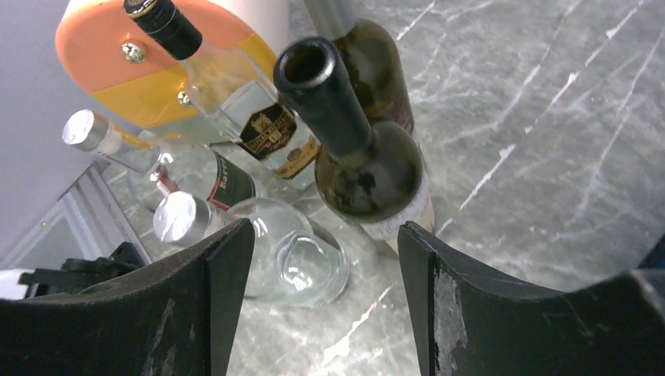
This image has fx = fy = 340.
[request] Which has more distance from the camera: the wine bottle near (369, 168) or the spot at (446, 299)?
[reply] the wine bottle near (369, 168)
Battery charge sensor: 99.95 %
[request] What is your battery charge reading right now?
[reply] My battery charge reads 99.95 %.
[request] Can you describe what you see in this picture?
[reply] I see a group of glass bottles and other glassware standing on a grey, marble-patterned surface, with my gripper's fingers at the bottom and an orange and white object behind them.
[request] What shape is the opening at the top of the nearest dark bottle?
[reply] The opening is round.
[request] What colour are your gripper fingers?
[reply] My gripper fingers are black.
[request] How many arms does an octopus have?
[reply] Eight arms
